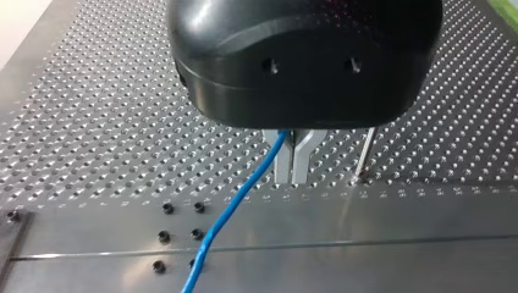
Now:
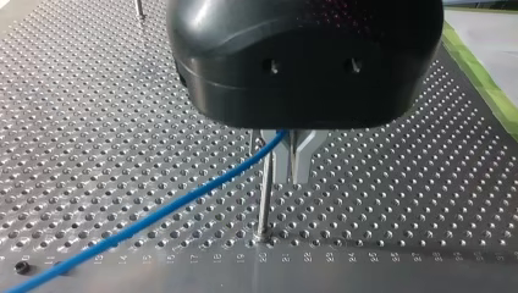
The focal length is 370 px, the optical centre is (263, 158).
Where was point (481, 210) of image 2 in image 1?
out of view
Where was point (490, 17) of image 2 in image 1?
out of view
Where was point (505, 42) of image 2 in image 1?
out of view
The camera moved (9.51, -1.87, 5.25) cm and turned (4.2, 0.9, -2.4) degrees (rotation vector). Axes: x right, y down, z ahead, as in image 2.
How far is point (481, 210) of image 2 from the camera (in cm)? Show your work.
In image 1: out of view, so can't triangulate
Depth ~ 38.8 cm
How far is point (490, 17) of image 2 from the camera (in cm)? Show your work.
In image 1: out of view, so can't triangulate
Depth ~ 80.4 cm
